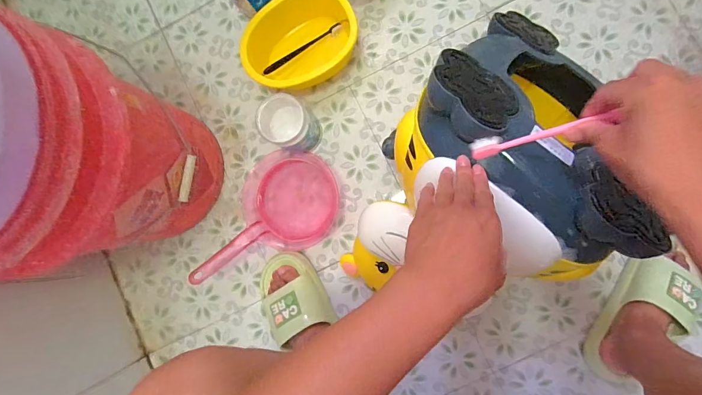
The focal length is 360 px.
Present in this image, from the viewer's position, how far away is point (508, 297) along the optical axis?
0.653 m

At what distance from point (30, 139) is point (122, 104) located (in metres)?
0.126

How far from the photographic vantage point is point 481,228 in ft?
0.894

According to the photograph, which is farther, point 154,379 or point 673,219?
point 154,379

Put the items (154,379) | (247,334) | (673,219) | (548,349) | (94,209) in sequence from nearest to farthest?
(673,219) < (154,379) < (94,209) < (548,349) < (247,334)

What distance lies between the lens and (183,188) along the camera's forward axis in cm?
59.1

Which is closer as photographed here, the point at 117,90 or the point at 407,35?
the point at 117,90

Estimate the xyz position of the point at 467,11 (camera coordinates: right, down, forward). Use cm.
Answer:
(22.9, -36.3, 67.2)

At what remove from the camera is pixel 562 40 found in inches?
25.23

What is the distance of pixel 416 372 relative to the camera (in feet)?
2.202

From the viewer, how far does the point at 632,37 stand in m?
0.631

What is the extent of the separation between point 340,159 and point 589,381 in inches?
23.88

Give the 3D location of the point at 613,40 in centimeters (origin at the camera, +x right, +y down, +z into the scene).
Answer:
(49.7, -29.6, 63.3)

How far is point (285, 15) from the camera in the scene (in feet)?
2.128

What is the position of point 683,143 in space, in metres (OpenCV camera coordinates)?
(0.212, -0.034, 0.213)

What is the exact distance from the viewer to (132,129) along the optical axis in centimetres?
47.0

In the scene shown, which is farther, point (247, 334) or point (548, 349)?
point (247, 334)

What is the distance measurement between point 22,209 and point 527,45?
0.611 metres

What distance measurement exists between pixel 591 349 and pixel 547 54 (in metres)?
0.519

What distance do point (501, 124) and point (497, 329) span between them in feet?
1.503

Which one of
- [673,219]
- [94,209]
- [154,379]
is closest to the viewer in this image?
[673,219]

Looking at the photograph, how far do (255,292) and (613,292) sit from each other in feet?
2.154

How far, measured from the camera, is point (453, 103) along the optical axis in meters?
0.339
